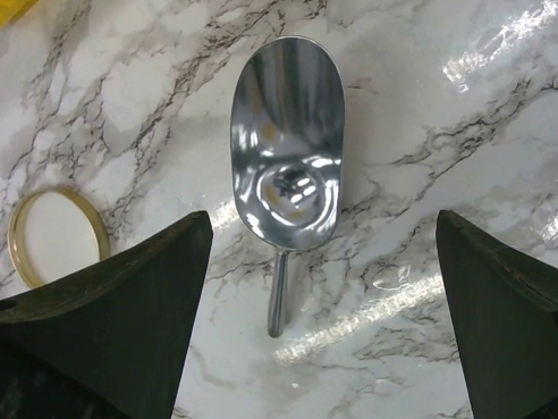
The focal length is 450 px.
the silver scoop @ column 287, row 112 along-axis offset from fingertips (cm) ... 7.3
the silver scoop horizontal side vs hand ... left
